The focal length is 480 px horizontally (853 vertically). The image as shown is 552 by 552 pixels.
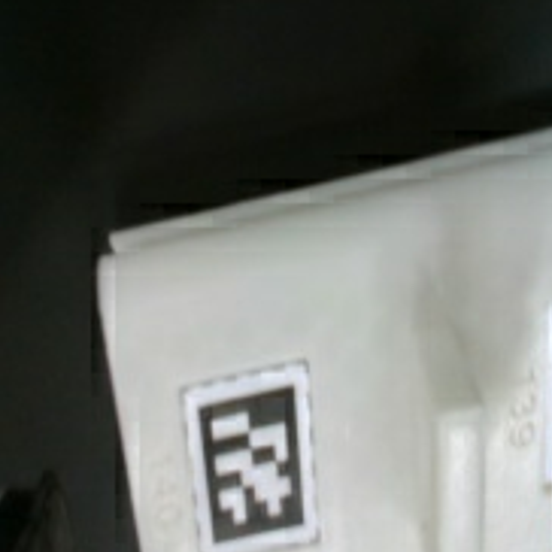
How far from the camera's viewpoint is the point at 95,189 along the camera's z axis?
0.323 feet

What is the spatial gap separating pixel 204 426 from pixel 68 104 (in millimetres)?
45

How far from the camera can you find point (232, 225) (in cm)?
9.3

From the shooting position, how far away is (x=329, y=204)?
91 mm

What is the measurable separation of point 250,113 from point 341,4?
2.1 cm

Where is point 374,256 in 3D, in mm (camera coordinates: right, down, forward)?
(19, -2, 92)

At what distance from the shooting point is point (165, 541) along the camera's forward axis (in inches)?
4.10

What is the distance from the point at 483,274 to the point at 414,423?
2.2 centimetres

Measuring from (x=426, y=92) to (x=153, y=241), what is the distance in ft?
0.186

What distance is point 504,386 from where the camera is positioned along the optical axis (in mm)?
97

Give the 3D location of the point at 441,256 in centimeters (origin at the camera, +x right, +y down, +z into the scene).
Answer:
(3.2, -0.2, 9.2)

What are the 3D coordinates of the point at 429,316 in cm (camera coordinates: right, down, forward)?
(3.0, 0.5, 9.4)

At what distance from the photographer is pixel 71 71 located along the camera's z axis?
0.094m

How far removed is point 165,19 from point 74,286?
0.038 metres

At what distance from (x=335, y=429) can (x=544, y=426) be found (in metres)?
0.044

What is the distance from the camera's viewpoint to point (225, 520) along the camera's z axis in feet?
0.339

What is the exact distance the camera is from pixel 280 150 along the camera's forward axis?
9.7cm

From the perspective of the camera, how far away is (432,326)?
9.3cm

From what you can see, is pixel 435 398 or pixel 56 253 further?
pixel 56 253
